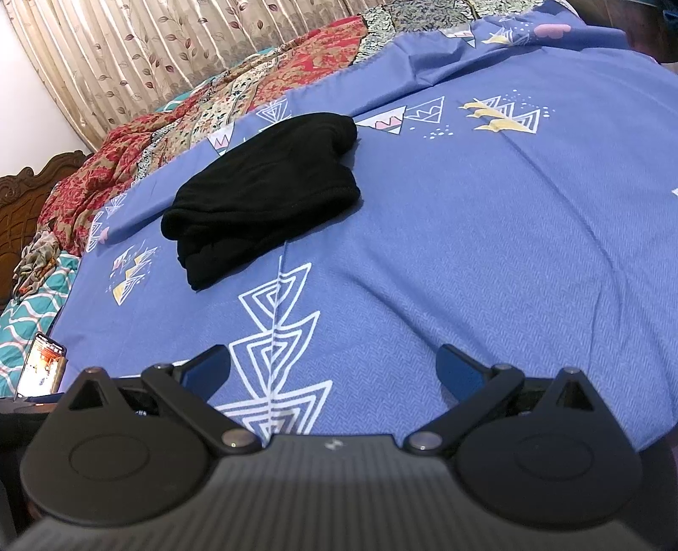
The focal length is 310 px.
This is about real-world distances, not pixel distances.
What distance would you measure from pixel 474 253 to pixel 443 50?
1.553 feet

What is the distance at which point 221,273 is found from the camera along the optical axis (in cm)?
33.2

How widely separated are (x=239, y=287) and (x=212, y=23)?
1.282 m

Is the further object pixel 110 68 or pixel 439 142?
pixel 110 68

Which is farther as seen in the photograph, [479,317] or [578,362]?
[479,317]

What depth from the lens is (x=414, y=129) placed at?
1.189ft

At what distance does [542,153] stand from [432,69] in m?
0.323

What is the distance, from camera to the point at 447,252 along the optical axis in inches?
8.18

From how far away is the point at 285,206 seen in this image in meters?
0.293

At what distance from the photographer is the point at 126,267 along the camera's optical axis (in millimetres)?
501

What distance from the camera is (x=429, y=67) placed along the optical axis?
1.453 feet

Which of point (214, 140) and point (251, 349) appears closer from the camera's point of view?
point (251, 349)

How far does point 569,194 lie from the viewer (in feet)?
0.603

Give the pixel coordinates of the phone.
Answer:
(43, 373)

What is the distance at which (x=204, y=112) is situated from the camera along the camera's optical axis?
0.668 meters

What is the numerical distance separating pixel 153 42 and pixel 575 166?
1.545m

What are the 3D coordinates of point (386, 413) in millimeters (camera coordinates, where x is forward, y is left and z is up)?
(157, -29, -77)

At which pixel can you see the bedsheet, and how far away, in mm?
(487, 254), 191 mm

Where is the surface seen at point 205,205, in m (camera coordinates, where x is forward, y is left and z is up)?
(0.304, 0.130, 0.068)
